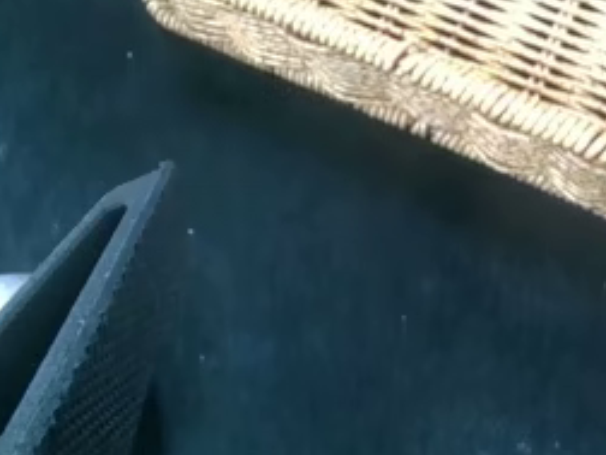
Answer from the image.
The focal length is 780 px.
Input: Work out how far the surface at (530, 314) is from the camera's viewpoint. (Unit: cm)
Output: 24.5 cm.
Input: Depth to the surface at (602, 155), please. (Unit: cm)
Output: 18.5 cm.
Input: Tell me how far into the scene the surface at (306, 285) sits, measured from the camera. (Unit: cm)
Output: 26.9 cm.
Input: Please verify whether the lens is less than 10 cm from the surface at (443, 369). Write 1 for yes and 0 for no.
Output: 0
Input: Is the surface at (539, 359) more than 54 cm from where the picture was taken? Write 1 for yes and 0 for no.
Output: 0
